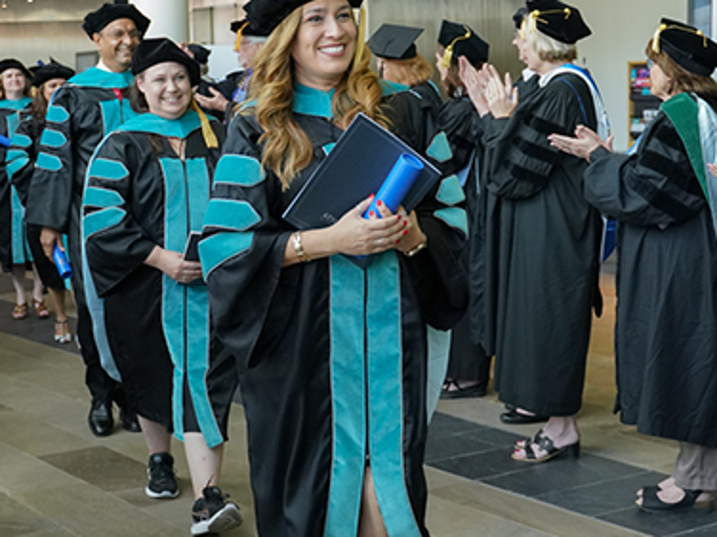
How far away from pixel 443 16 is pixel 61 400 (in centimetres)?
1126

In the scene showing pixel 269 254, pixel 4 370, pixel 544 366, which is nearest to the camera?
pixel 269 254

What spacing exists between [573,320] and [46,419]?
9.37ft

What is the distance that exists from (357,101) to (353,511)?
3.49ft

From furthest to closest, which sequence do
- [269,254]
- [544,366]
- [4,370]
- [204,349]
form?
[4,370] > [544,366] > [204,349] > [269,254]

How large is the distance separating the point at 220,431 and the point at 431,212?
192 centimetres

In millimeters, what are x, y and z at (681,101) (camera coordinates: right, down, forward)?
(1234, -639, 5496)

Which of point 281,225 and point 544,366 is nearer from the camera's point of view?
point 281,225

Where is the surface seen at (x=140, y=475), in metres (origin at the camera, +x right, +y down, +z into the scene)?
(-0.98, 0.93, 6.22)

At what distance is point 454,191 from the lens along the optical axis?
3.78 m

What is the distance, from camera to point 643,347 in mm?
5712

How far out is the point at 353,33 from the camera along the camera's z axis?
3.69 metres

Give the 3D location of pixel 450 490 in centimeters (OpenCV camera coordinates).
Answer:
(38, 92, 582)

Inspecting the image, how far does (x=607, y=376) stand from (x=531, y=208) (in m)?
1.99

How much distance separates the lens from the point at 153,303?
224 inches

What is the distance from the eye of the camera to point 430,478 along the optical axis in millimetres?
5940

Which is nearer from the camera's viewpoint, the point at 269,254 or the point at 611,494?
the point at 269,254

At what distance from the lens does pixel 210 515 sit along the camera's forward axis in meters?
5.26

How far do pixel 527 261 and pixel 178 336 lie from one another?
187 cm

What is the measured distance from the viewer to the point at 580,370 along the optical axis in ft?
20.8

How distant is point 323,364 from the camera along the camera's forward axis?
11.8ft

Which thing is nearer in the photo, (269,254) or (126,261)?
(269,254)

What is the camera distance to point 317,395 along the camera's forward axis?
11.7 feet
